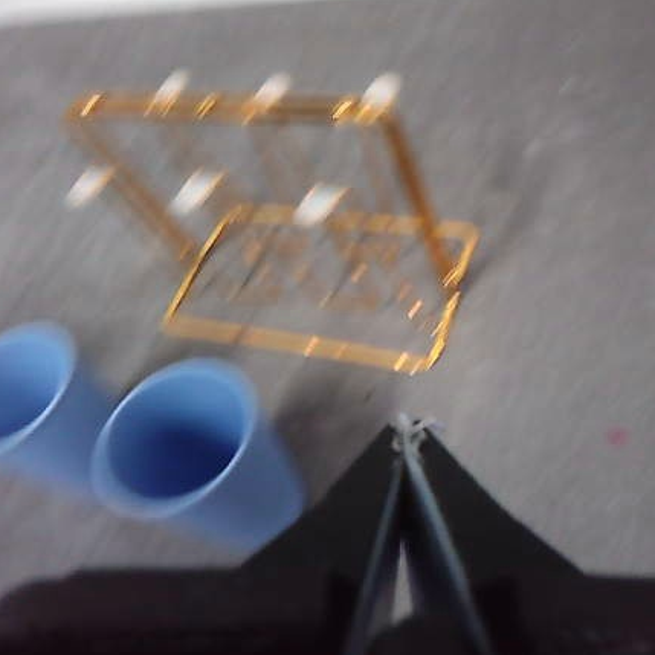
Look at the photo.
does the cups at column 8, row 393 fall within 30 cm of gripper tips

No.

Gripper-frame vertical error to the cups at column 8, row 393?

Down: 13.5 cm.

